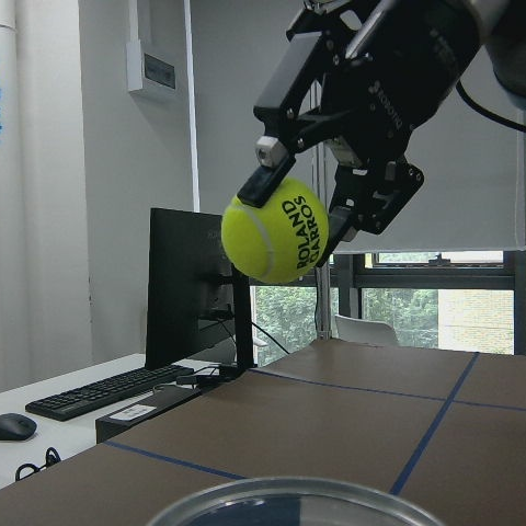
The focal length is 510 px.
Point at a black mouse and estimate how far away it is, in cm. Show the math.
Position in the image: (8, 426)
Endpoints: (9, 413), (9, 441)
Span in the image = 441 − 413 = 28 px
True span ≈ 5.7 cm
Depth = focal length × true span ÷ span in the image = 510 × 5.7 ÷ 28 = 103.8 cm
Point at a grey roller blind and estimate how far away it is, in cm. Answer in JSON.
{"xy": [472, 186], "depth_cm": 233.3}
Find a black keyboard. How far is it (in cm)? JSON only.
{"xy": [104, 391], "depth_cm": 125.6}
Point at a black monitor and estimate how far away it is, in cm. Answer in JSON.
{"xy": [193, 284], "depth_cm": 112.2}
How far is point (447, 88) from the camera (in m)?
0.328
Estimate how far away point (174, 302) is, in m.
1.052
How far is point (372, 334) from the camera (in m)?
2.057
